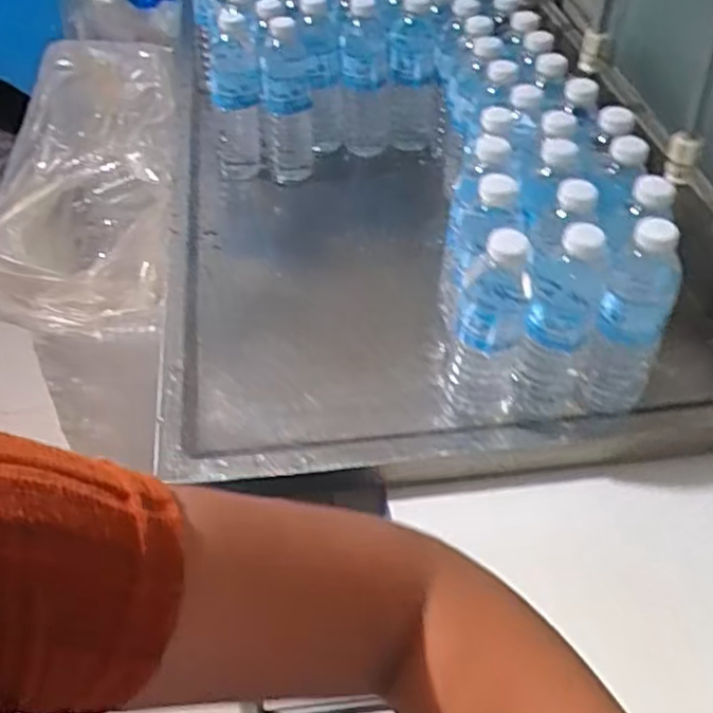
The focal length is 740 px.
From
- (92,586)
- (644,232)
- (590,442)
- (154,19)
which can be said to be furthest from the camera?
(154,19)

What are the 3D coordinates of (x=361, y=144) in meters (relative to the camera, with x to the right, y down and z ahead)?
(0.007, -0.314, 1.099)

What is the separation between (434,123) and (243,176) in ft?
0.927

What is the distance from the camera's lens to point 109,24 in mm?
1828

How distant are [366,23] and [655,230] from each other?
23.54 inches

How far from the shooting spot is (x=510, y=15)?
38.12 inches

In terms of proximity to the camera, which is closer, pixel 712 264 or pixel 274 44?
pixel 712 264

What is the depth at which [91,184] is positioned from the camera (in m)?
1.422

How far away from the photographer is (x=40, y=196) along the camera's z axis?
53.76 inches

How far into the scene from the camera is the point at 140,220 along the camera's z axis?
136.3cm

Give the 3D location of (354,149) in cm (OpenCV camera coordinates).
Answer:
(-0.2, -30.6, 109.8)

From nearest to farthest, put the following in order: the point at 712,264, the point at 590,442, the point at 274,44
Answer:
the point at 590,442
the point at 712,264
the point at 274,44

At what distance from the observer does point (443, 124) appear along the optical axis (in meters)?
1.058

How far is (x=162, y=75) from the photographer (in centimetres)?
139.3

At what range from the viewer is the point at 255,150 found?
107.0 cm

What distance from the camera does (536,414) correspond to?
0.731m

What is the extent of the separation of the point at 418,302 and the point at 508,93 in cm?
24.9

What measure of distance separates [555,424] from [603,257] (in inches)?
6.92

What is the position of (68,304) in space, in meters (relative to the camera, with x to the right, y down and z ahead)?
(-0.455, -0.083, 1.172)

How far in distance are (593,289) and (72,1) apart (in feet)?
5.934

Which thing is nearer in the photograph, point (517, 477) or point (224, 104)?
point (517, 477)

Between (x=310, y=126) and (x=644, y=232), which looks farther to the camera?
(x=310, y=126)

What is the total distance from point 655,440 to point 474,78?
48.1cm
